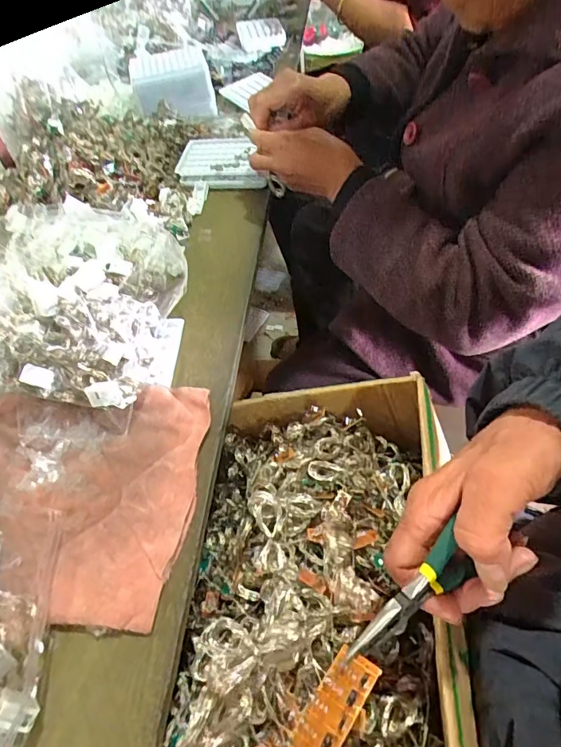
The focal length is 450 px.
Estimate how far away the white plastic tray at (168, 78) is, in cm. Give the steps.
Opposite edges: (130, 82), (212, 82)
Real size ≈ 13.5 cm
Size in the image = 212 - 130 = 82 px
Distance from the camera = focal length * real size / size in the image = 450 * 13.5 / 82 = 74.1 cm
